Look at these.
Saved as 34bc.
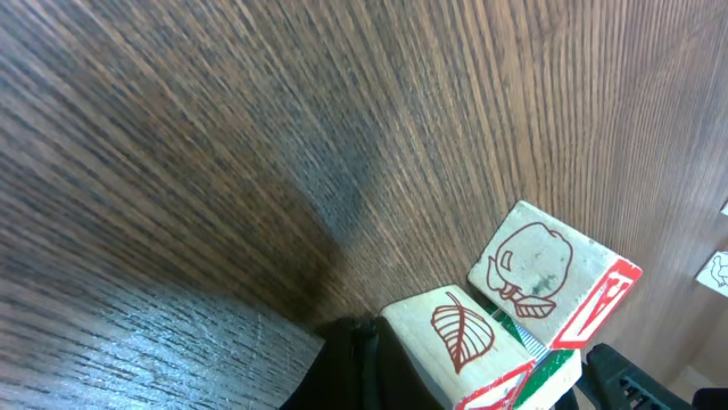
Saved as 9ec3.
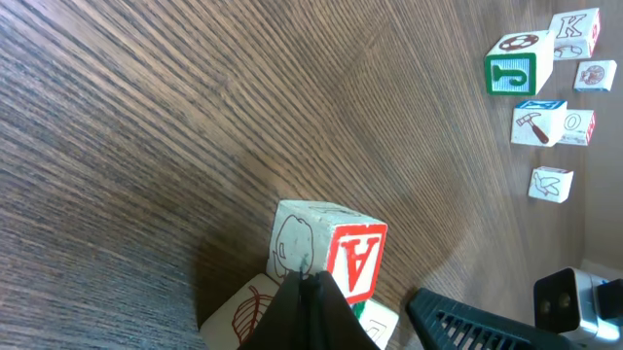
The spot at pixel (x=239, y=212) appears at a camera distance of eleven centimetres.
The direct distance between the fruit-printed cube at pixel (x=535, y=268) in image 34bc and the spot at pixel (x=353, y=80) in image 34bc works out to seven centimetres.
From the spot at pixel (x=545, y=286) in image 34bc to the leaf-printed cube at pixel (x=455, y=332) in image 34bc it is three centimetres.
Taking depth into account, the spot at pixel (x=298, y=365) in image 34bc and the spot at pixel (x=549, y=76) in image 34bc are nine centimetres apart.
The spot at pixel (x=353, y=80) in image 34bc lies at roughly six centimetres from the camera.
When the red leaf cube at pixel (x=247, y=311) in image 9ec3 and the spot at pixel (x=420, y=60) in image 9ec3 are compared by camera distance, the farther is the spot at pixel (x=420, y=60) in image 9ec3.
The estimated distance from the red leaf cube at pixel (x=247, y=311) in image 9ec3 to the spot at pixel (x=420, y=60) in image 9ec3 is fourteen centimetres.
